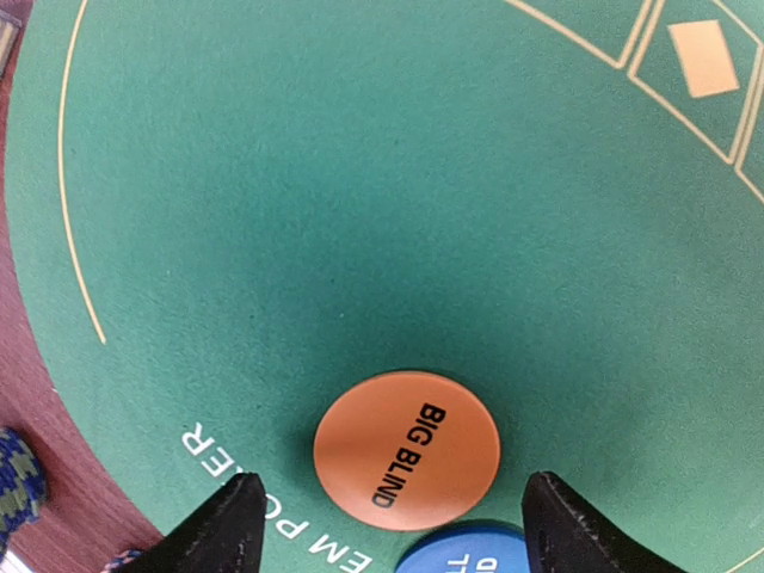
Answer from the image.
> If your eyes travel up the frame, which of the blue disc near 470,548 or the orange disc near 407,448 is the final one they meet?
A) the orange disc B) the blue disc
A
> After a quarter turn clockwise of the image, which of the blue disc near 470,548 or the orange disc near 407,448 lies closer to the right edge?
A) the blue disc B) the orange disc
B
